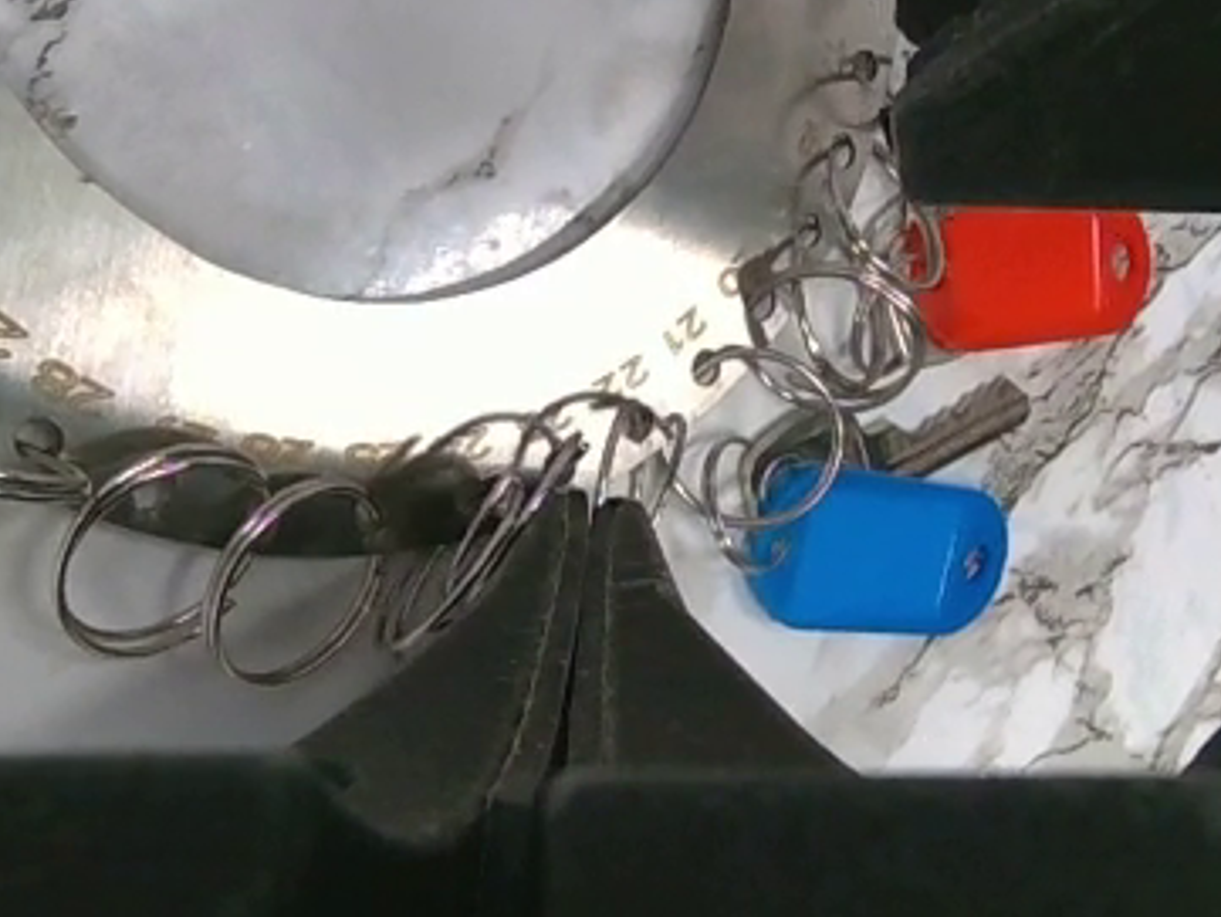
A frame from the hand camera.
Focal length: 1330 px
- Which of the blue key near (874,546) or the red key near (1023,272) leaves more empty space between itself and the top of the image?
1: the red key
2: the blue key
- 2
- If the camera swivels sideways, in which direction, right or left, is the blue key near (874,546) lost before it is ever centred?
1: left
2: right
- 1
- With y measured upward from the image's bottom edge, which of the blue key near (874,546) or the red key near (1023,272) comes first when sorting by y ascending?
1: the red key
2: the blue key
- 2
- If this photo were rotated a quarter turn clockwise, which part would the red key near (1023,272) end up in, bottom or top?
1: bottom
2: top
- 1
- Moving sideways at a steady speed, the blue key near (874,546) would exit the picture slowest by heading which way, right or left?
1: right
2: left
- 2
